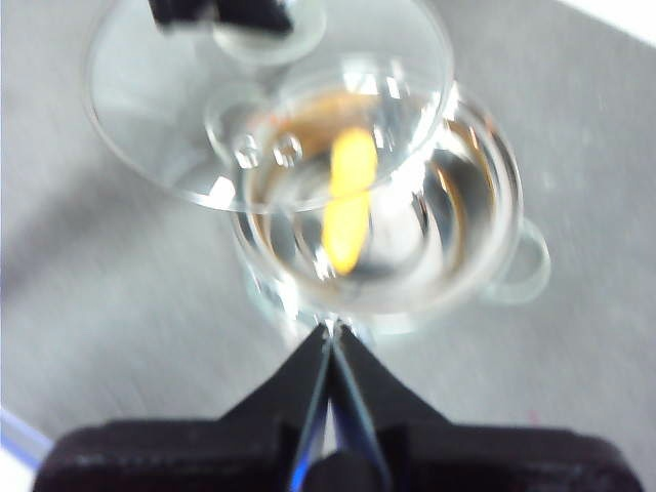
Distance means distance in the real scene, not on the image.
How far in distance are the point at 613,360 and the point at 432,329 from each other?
0.186 meters

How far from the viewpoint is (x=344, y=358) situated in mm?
104

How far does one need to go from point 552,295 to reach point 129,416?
1.423 feet

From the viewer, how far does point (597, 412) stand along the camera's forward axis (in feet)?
1.488

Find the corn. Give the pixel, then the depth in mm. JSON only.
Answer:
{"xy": [350, 201], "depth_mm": 410}

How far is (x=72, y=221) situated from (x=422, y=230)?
0.359 metres

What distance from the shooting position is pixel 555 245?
19.89 inches

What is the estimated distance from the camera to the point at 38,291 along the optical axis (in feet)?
1.487

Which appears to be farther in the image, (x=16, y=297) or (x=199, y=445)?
(x=16, y=297)

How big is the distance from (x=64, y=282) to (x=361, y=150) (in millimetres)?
319

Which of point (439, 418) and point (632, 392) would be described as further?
point (632, 392)

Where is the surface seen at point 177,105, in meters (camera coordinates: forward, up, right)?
(0.528, 0.159, -0.180)

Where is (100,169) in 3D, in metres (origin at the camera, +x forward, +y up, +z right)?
(0.498, 0.080, -0.252)

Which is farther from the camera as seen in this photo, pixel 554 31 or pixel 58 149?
pixel 554 31

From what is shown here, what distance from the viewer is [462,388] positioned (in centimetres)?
45.3

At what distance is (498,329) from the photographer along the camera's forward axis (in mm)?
473

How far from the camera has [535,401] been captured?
0.453 m

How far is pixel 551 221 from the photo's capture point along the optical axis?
51.3 centimetres
